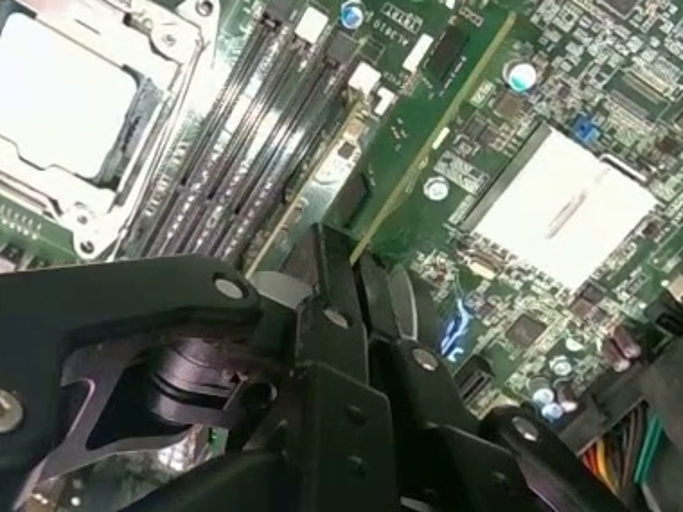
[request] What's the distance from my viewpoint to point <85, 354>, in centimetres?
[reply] 8.6 centimetres
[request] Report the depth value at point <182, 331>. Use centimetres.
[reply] 10.2 centimetres
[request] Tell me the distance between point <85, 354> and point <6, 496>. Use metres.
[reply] 0.023 metres
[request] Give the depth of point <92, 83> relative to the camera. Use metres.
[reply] 0.218 metres
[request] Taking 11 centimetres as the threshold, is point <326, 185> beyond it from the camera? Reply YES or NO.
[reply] YES
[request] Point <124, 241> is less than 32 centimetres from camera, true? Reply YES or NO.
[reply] YES
